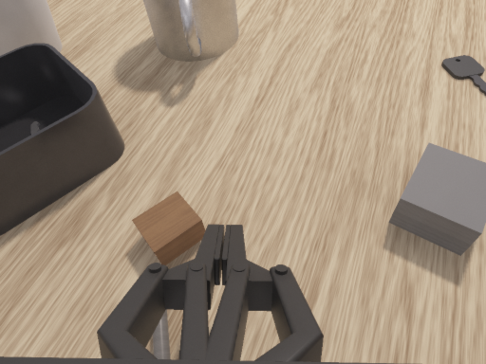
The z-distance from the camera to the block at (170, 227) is twenty centimetres.
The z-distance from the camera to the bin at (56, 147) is twenty-two centimetres.
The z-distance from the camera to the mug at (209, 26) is thirty-one centimetres.
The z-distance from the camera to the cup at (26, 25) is thirty-two centimetres.
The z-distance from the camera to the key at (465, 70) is twenty-nine centimetres.
